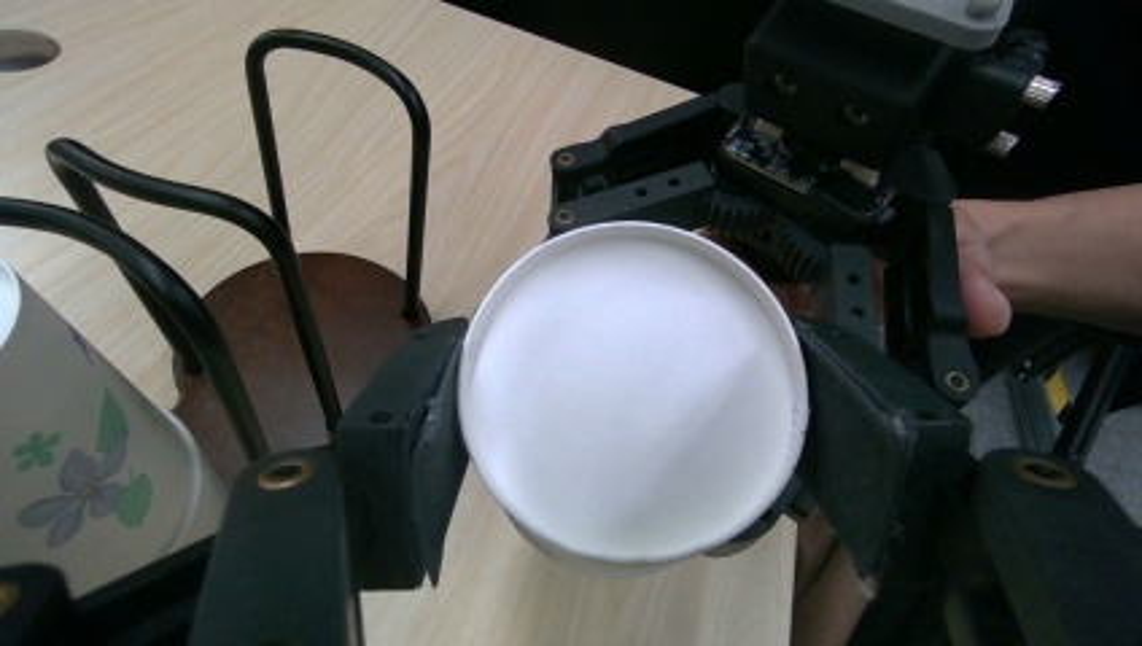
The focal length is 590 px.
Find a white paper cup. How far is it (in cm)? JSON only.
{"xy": [636, 407], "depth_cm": 8.7}
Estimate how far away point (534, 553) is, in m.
0.233
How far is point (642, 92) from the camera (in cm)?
47.7
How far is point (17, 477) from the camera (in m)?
0.112
